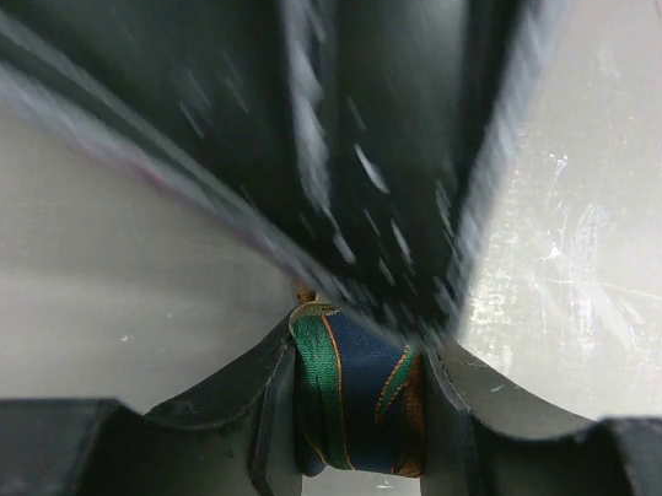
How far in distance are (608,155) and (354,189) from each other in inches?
4.92

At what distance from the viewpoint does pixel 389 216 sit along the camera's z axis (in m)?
0.067

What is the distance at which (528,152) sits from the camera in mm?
151

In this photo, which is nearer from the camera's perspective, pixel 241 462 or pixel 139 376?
pixel 241 462

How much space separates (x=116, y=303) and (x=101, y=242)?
0.063 feet

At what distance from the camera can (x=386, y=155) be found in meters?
0.062

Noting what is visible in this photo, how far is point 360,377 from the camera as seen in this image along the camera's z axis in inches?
4.43

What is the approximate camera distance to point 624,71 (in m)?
0.150

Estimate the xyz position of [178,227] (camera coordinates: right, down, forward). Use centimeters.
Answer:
(-4.7, -0.6, 15.0)

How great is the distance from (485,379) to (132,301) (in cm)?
11.1

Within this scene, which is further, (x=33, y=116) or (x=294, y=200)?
(x=33, y=116)

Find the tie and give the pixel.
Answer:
[349, 392]

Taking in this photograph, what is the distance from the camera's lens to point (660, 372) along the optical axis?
0.154m

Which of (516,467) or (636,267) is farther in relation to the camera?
(636,267)

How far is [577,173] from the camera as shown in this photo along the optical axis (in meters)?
0.151

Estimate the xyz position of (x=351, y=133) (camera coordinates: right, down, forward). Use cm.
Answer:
(0.3, -1.4, 6.1)

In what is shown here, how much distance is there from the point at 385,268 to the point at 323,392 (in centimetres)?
5.3

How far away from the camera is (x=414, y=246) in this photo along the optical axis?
0.070m
